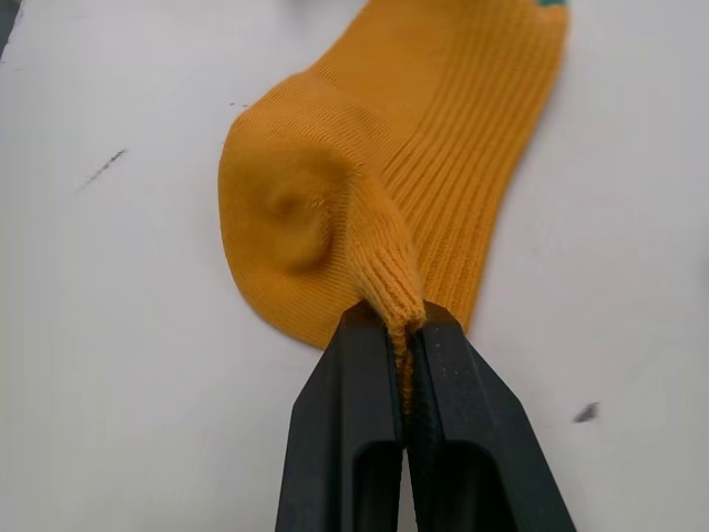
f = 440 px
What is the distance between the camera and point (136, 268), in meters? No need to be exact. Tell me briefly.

In camera coordinates, point (136, 268) has a depth of 0.11m.

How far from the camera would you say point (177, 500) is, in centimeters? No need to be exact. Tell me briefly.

The distance between the lens and point (177, 500) is 9cm.

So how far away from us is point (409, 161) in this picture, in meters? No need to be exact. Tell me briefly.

The camera sees point (409, 161) at a depth of 0.12m.

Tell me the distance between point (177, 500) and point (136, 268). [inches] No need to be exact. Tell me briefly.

The distance separating point (177, 500) and point (136, 268) is roughly 2in.

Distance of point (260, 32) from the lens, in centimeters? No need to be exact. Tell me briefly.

From the lens, point (260, 32) is about 16cm away.

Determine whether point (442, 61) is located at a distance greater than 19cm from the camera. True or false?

false

